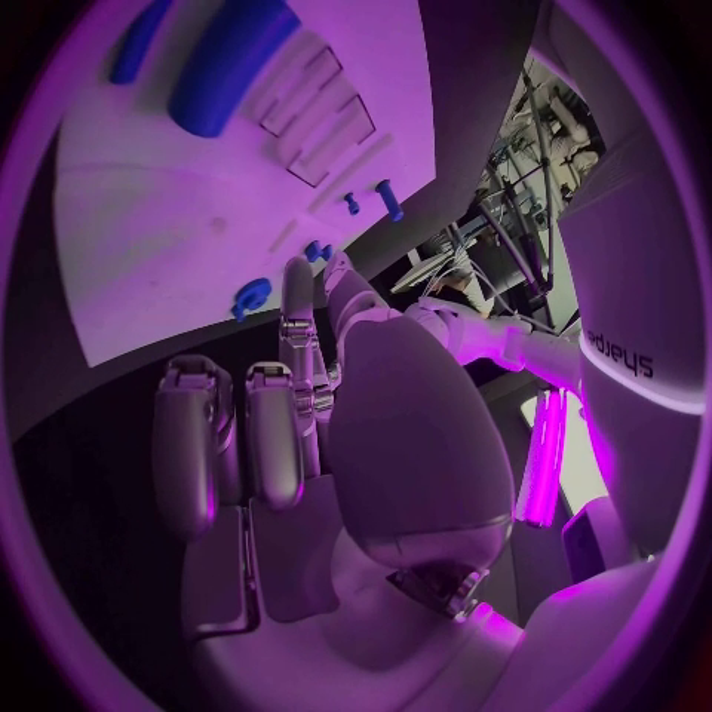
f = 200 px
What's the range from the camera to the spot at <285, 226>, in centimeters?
20.5
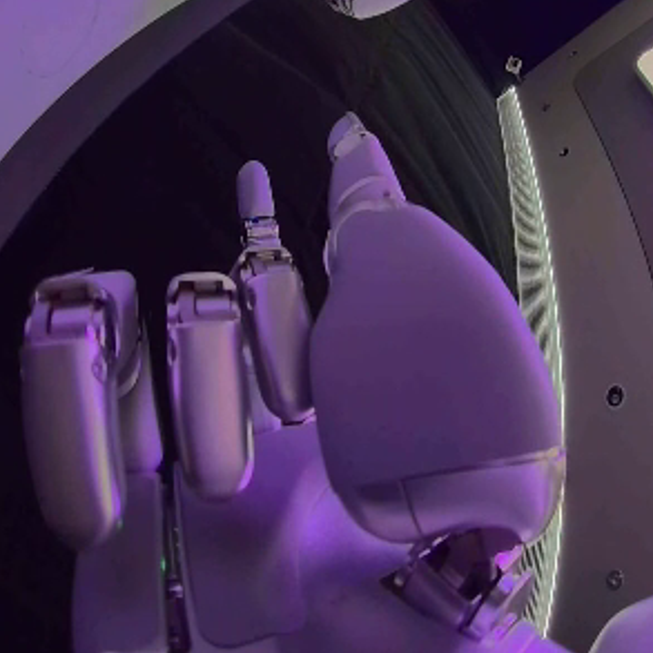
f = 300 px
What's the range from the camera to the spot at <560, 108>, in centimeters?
178.0
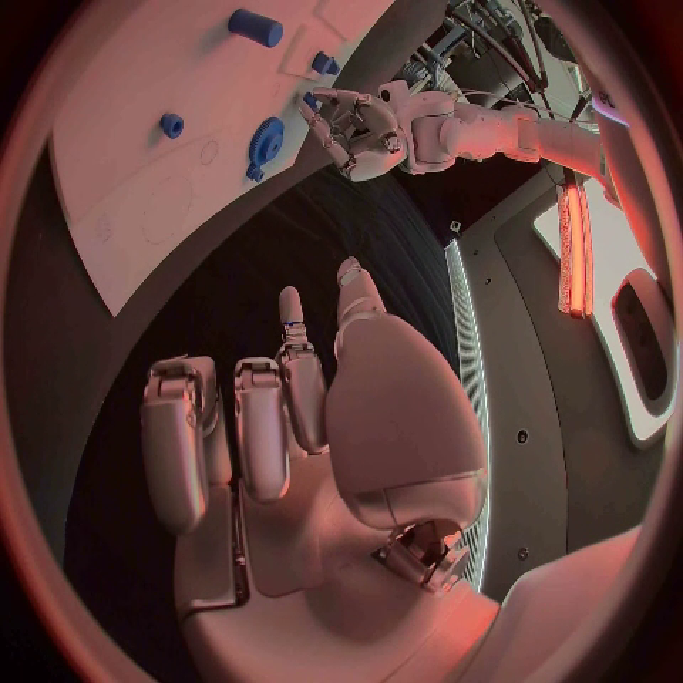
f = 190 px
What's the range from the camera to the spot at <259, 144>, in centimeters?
18.7
